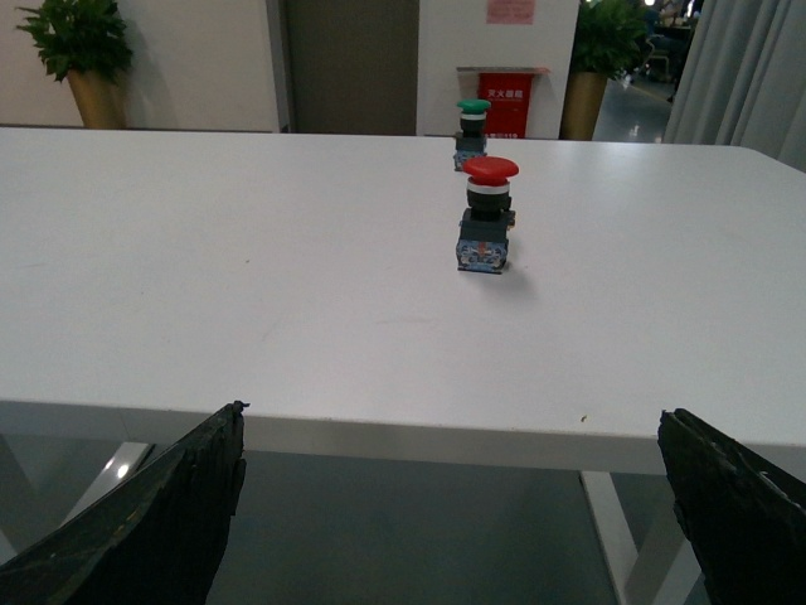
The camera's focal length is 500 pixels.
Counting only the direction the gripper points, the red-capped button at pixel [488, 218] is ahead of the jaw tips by ten inches.
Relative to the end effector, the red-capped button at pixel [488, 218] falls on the right.
